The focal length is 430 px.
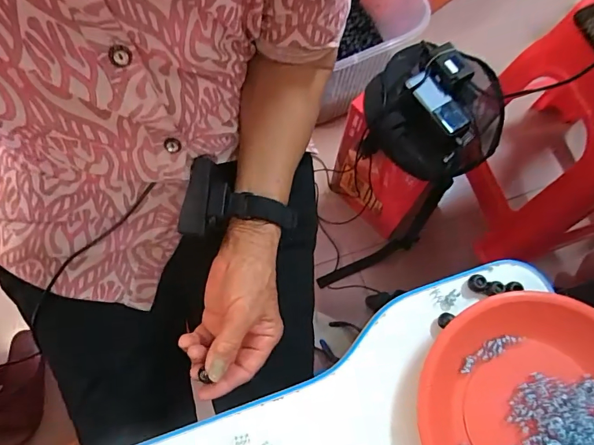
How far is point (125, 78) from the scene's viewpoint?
319 mm

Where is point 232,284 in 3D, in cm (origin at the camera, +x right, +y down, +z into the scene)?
(-5.6, 5.5, 36.9)

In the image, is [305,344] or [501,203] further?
[501,203]

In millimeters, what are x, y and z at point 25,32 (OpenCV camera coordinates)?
(-159, -110, 262)

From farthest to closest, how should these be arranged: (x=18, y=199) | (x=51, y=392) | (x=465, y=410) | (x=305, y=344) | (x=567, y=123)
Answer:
(x=567, y=123) → (x=51, y=392) → (x=305, y=344) → (x=18, y=199) → (x=465, y=410)

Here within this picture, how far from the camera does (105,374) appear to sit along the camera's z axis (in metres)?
0.466

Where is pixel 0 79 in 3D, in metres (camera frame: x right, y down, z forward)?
(-0.183, -0.087, 0.273)

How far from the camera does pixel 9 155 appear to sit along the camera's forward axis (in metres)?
0.399

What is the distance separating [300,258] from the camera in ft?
1.680

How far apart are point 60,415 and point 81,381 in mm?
538

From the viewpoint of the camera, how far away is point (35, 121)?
0.976ft

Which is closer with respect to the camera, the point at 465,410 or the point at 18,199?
the point at 465,410

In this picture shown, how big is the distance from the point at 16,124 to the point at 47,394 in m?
0.806

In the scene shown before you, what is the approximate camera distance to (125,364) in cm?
47.9

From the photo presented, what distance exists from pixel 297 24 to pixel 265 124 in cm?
9.1

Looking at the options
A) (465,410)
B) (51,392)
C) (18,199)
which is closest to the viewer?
(465,410)

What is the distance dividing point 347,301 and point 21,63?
0.851 metres

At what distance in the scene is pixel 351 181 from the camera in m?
1.013

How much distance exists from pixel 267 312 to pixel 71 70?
230mm

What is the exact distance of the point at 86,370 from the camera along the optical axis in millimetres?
458

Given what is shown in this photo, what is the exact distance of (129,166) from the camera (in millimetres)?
381

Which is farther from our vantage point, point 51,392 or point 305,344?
point 51,392

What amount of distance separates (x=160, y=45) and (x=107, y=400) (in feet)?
1.210
